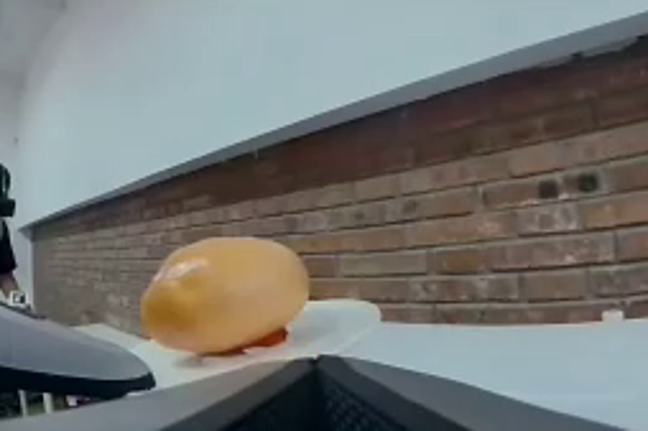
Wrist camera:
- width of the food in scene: 60 mm
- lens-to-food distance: 182 mm
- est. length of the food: 90 mm
